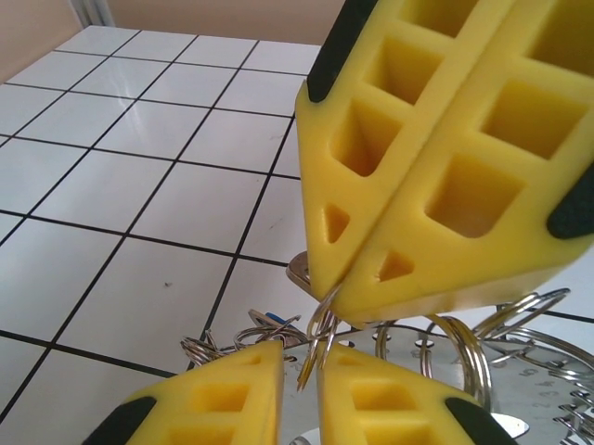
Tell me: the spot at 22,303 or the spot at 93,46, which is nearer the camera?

the spot at 22,303

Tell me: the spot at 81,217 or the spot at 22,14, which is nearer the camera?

the spot at 81,217

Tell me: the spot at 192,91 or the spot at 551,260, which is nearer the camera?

the spot at 551,260

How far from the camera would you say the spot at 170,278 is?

0.283 m

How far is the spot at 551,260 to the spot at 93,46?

0.674 m

